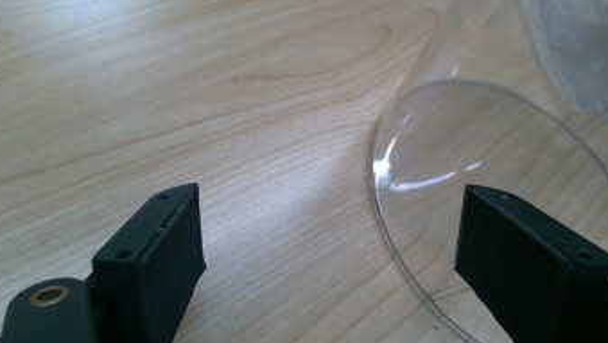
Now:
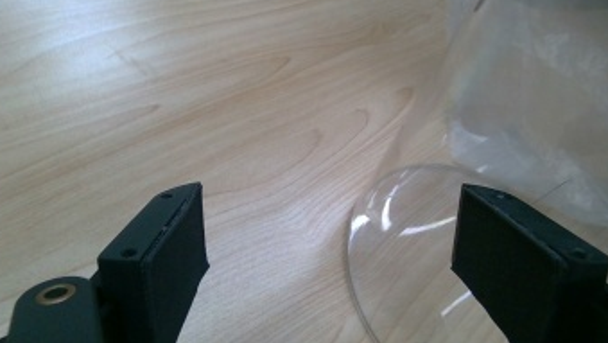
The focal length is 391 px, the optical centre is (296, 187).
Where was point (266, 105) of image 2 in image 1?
out of view
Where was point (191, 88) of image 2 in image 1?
out of view
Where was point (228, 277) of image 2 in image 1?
[303, 162]
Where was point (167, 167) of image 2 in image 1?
[228, 46]
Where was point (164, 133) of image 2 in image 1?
[221, 11]
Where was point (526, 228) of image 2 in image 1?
on the gripper
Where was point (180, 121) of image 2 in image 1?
[237, 0]
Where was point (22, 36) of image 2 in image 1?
out of view
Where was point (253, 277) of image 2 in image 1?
[330, 164]
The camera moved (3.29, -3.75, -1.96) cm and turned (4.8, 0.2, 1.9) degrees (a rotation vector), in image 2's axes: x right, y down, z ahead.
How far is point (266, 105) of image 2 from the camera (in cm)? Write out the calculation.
Match in image 1: out of view, so can't triangulate
Estimated depth ≈ 24.0 cm
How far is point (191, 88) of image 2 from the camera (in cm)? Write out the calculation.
Match in image 1: out of view, so can't triangulate
Estimated depth ≈ 23.2 cm
